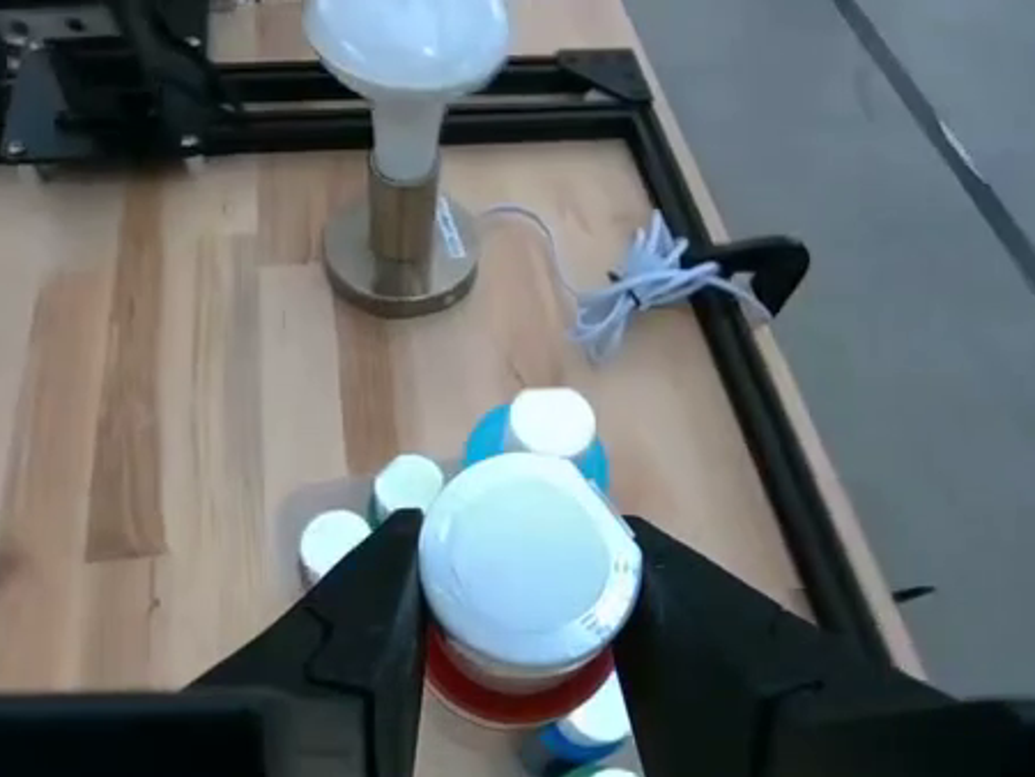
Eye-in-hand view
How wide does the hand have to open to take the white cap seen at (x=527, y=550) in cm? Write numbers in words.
Three centimetres
